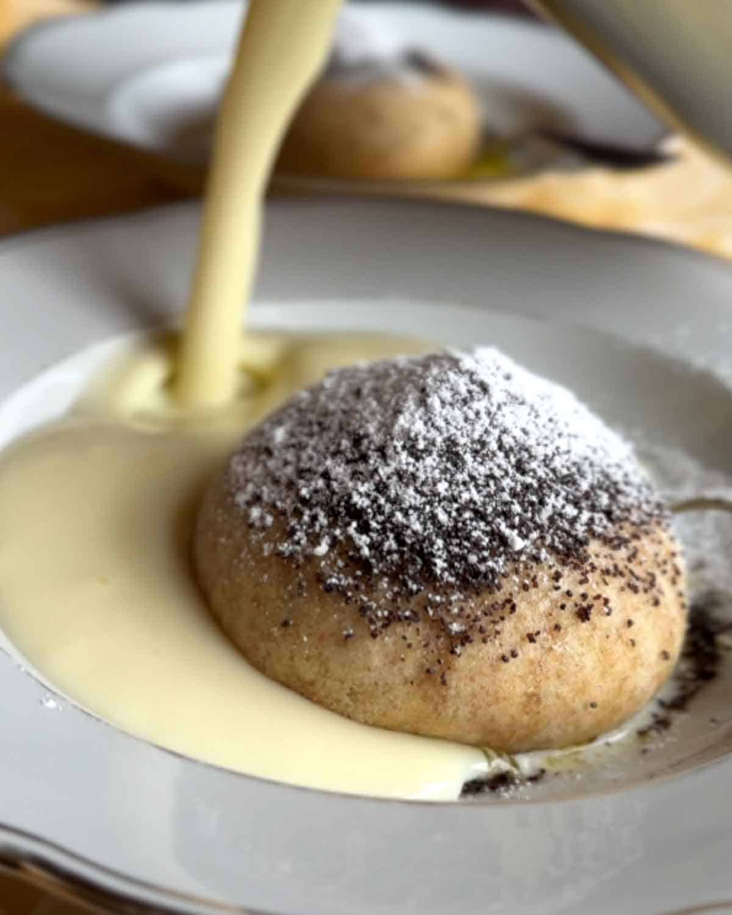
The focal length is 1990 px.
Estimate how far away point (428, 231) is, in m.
0.86
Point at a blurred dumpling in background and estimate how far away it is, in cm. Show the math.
Pixel: (383, 113)
Opposite edges: (296, 115), (480, 113)
Apparent size = √((480 - 296)² + (115 - 113)²) = 184 px
Real size ≈ 9.2 cm
Depth = focal length · real size / apparent size = 1990 · 9.2 / 184 = 99.5 cm
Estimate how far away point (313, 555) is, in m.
0.63
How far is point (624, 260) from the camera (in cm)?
84.2
